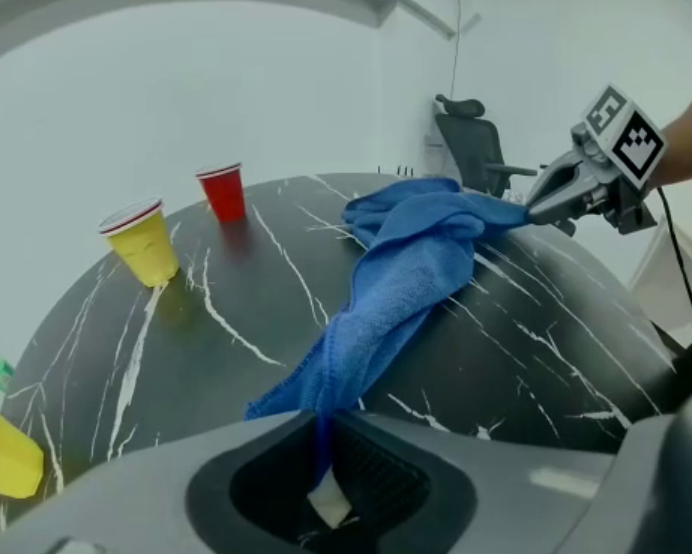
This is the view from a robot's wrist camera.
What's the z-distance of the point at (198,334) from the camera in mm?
151 mm, roughly.
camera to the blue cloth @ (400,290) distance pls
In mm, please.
Approximately 146 mm.
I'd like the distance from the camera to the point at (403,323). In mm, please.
It's 141 mm away.
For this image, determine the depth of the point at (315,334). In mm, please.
I'd estimate 154 mm.
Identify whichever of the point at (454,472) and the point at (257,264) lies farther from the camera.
The farther one is the point at (257,264).
